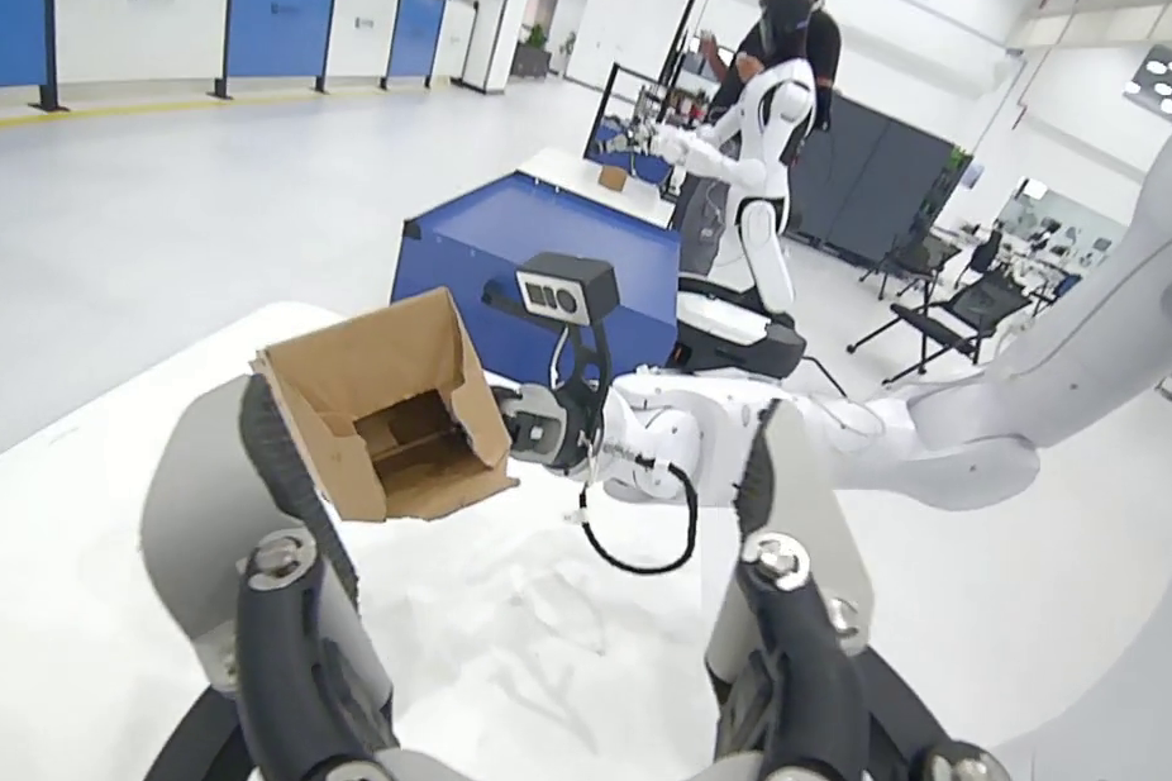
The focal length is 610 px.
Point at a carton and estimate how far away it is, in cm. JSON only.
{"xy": [434, 452], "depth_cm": 29.1}
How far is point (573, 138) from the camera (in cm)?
570.4
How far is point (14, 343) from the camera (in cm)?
149.3
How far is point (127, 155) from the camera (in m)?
2.720
